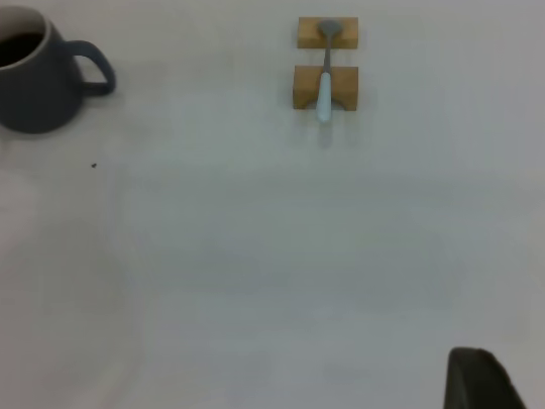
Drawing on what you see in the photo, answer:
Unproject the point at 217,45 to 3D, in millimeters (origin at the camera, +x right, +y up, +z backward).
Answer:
(-55, 160, -630)

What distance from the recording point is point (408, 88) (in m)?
0.592

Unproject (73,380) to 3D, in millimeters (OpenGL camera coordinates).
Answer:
(-150, -133, -467)

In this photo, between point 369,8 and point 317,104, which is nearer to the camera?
point 317,104

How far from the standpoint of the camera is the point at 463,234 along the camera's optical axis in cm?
51.2

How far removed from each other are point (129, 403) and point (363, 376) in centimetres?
17.5

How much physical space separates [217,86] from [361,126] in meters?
0.147

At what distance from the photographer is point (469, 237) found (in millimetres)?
511

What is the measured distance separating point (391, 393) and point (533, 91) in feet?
1.058

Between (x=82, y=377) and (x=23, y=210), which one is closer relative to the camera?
(x=82, y=377)

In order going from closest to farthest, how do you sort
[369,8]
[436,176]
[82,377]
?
[82,377] → [436,176] → [369,8]

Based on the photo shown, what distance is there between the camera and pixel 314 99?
0.576 m

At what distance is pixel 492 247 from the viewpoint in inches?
19.90

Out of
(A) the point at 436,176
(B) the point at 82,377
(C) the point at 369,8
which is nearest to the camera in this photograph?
(B) the point at 82,377

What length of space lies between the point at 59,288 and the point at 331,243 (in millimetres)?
226

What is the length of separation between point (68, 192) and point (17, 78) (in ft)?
0.337

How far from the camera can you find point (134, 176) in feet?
1.824

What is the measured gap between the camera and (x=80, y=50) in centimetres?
55.6

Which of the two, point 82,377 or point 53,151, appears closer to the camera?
point 82,377

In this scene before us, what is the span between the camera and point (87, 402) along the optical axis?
45.8cm

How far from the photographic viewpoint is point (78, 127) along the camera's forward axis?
586 millimetres

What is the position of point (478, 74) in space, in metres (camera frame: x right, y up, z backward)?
(0.199, 0.126, -0.597)

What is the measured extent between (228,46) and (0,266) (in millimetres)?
299
